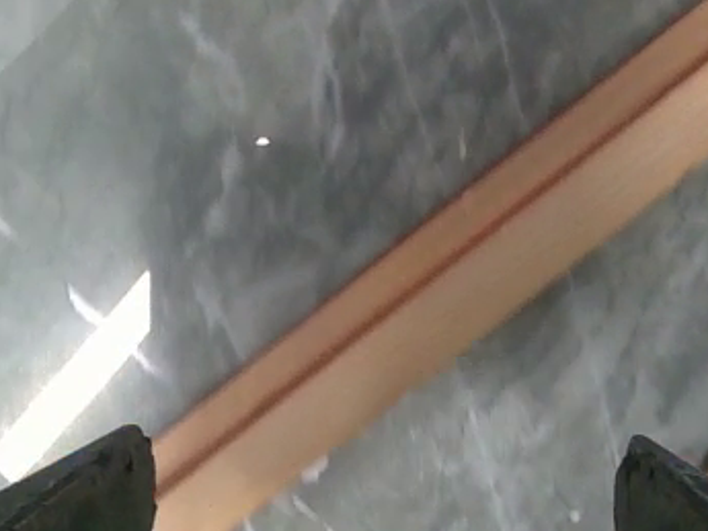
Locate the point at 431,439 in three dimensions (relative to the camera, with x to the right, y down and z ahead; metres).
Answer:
(0.017, 0.038, 0.189)

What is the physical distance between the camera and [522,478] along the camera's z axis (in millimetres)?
192

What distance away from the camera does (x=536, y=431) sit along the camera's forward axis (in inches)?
7.44

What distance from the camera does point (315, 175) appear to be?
17.6 centimetres

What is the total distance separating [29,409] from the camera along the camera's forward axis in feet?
0.610

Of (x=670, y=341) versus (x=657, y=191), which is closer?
(x=657, y=191)

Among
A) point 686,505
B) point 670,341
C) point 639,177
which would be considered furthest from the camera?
point 670,341

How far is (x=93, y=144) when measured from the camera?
17.4 cm

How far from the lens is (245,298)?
0.595 ft

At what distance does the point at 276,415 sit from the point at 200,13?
0.077 metres

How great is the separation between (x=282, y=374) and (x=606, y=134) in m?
0.078

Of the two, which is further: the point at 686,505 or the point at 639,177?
the point at 639,177

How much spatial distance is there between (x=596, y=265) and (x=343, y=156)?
0.184 ft

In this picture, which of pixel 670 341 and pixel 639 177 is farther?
pixel 670 341

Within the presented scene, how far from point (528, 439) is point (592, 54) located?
8.1 cm

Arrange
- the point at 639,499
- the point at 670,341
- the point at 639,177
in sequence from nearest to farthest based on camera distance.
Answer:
the point at 639,499
the point at 639,177
the point at 670,341

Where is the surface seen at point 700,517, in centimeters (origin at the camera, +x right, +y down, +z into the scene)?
(4.2, 3.0, 10.1)

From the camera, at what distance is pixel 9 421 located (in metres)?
0.186

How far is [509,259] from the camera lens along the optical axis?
168 mm

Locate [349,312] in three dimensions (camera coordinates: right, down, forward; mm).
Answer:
(0, 10, 178)

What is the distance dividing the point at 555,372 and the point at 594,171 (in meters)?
0.047

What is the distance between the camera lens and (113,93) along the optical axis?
17.3 centimetres

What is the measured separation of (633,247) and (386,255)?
5.1 centimetres
